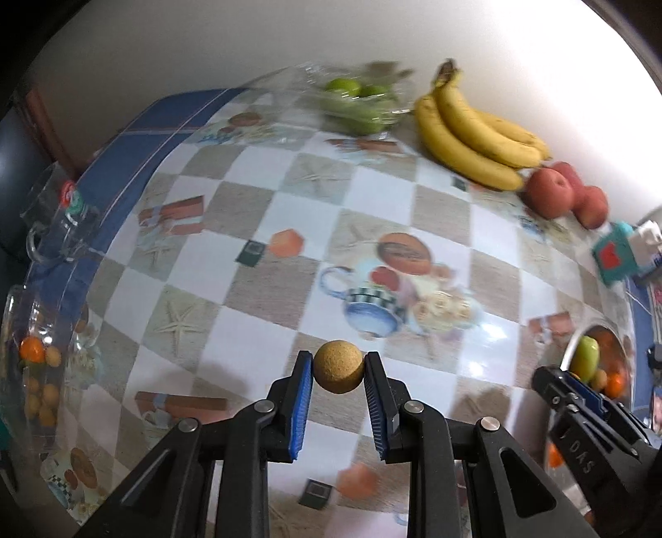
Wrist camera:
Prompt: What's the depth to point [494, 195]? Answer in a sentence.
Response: It's 26.0 cm away.

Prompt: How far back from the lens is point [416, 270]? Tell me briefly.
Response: Approximately 21.6 cm.

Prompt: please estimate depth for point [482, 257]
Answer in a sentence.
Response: I'd estimate 22.4 cm.

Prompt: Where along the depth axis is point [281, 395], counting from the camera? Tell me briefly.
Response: Estimated at 8.4 cm.

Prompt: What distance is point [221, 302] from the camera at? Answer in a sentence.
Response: That's 19.6 cm.

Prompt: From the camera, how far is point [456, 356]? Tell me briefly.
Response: Roughly 19.0 cm.

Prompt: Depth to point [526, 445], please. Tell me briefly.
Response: Somewhere near 15.8 cm.

